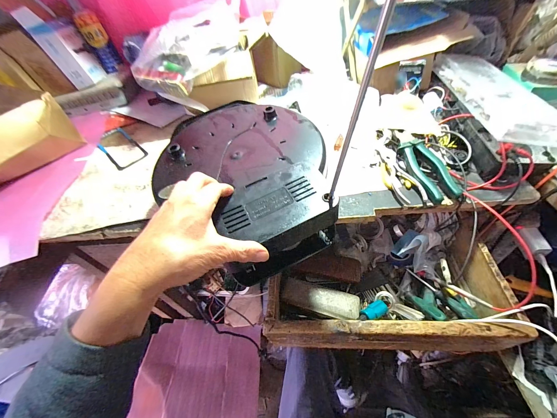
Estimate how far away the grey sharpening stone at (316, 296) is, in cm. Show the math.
Opposite edges: (281, 289), (360, 310)
Physical size parallel to the image plane ≈ 16.1 cm
Size in the image = √((360 - 281)² + (310 - 289)²) = 82 px
Focal length ≈ 240 px
Distance from the camera = focal length × physical size / size in the image = 240 × 16.1 / 82 = 47.1 cm
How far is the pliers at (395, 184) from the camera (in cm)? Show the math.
Opposite edges: (379, 145), (426, 202)
Physical size parallel to the image plane ≈ 14.1 cm
Size in the image = √((426 - 379)² + (202 - 145)²) = 74 px
Distance from the camera = focal length × physical size / size in the image = 240 × 14.1 / 74 = 45.7 cm
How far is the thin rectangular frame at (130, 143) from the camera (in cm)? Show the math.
Opposite edges: (105, 132), (134, 164)
Physical size parallel to the image plane ≈ 11.5 cm
Size in the image = √((134 - 105)² + (164 - 132)²) = 43 px
Distance from the camera = focal length × physical size / size in the image = 240 × 11.5 / 43 = 64.2 cm
